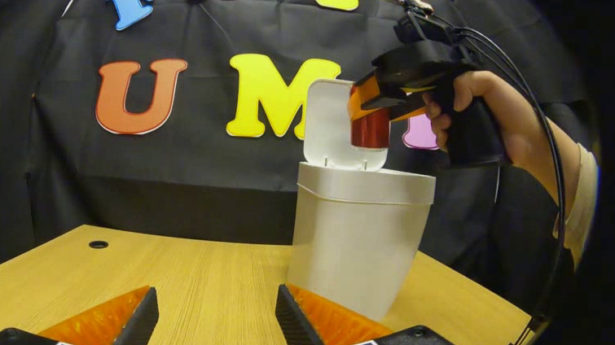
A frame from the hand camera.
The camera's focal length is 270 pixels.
Operator: Report the depth value at the spot at [292, 190]. [meters] No need to be exact.
Robot: 0.70 m from the camera.
Operator: Report the depth value at the wooden table at pixel [190, 309]. [meters] No need to be exact.
Robot: 0.31 m from the camera.
Operator: Report the depth value at the spot at [248, 43]. [meters] No need to be exact.
Robot: 0.72 m from the camera.
Operator: Report the depth value at the white garbage bin at pixel [360, 236]. [meters] No need to be exact.
Robot: 0.33 m from the camera.
Operator: Report the depth value at the spot at [266, 15]. [meters] No need to be exact.
Robot: 0.74 m from the camera.
Operator: Report the depth value at the spot at [389, 193]. [meters] No need to be exact.
Robot: 0.32 m from the camera.
